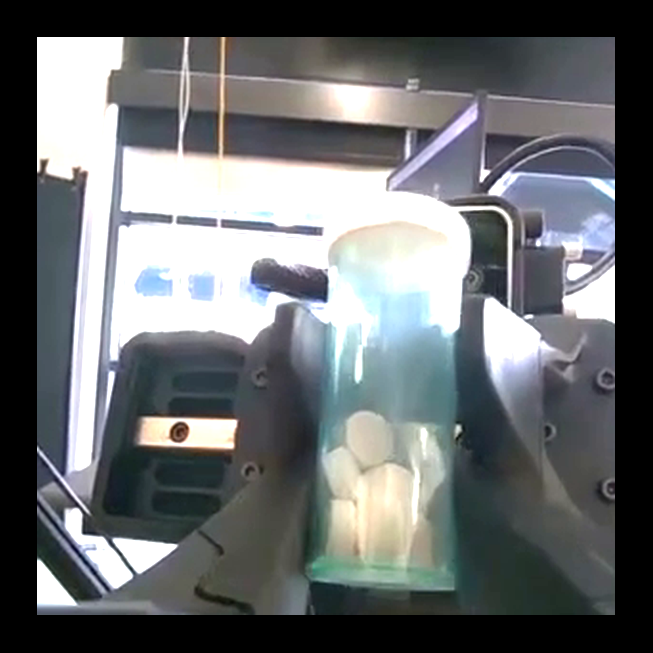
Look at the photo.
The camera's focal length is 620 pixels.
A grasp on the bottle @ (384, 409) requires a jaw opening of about 2 centimetres.
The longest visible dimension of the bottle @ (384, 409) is 6 centimetres.
